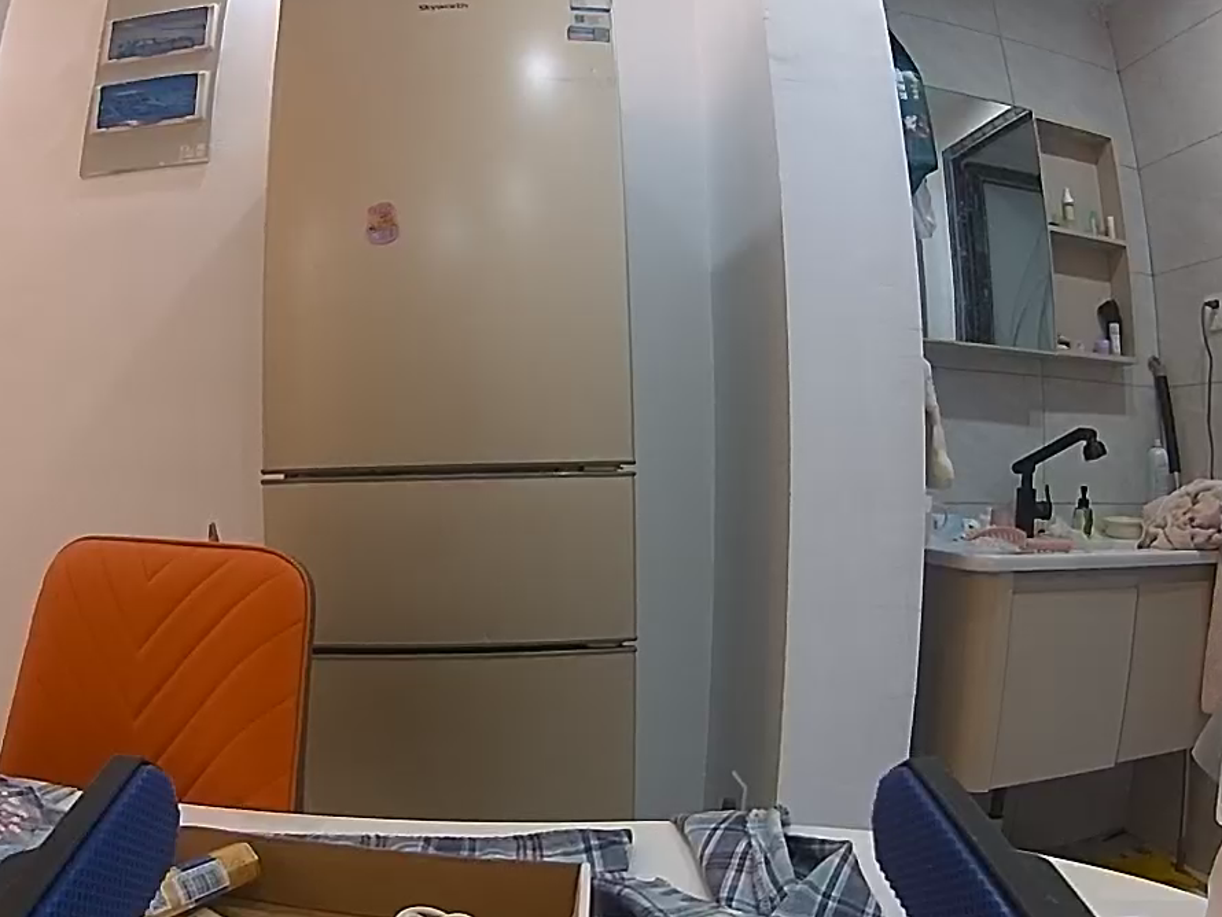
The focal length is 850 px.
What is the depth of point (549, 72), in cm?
113.0
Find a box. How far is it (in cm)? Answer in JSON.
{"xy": [317, 888], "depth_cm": 39.7}
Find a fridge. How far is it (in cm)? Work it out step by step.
Location: (446, 361)
Endpoints: (264, 386), (630, 386)
Size in the image = 630 - 264 = 366 px
True size ~ 51.4 cm
Depth = focal length * true size / size in the image = 850 * 51.4 / 366 = 119.4 cm
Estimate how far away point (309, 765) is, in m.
1.17
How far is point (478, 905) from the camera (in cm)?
38.7
